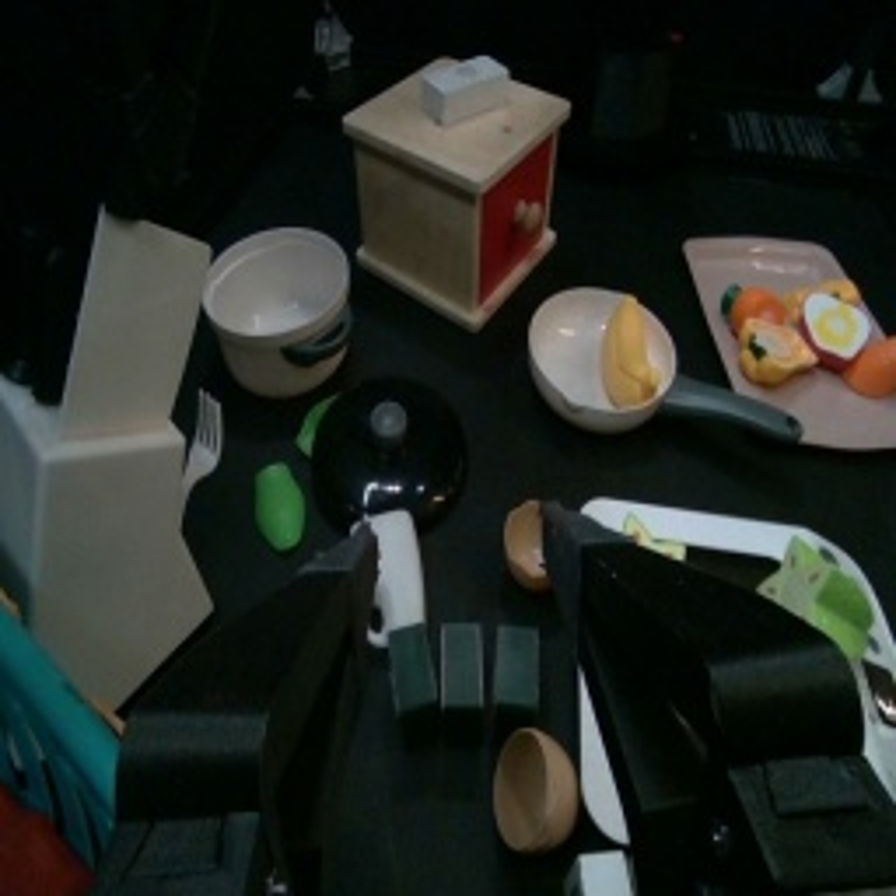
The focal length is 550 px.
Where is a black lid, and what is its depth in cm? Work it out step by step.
Location: (393, 449)
Edges: (311, 458), (465, 445)
Size in pixels = √((465 - 311)² + (458 - 445)²) = 155 px
True size ≈ 10.4 cm
Depth = focal length × true size / size in pixels = 550 × 10.4 / 155 = 36.9 cm
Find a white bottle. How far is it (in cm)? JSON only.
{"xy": [397, 561], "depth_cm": 31.5}
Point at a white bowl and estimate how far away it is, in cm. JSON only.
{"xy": [281, 299], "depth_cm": 46.5}
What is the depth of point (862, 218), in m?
0.582
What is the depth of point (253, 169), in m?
0.627
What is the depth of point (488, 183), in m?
0.410
